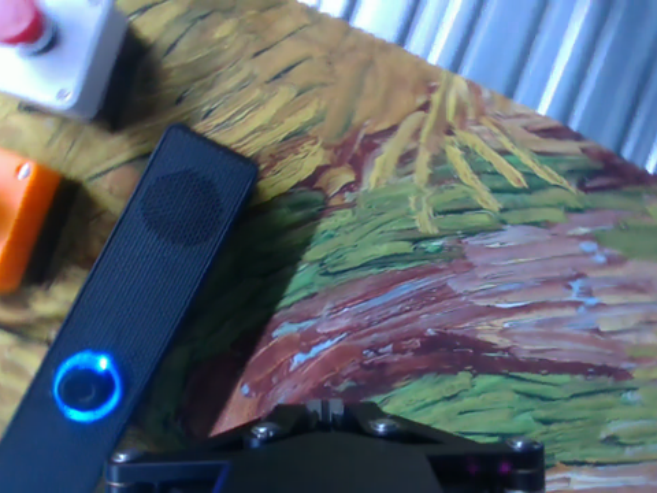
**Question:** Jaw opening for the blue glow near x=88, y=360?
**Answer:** about 4 cm

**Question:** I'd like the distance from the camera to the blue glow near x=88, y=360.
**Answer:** about 34 cm

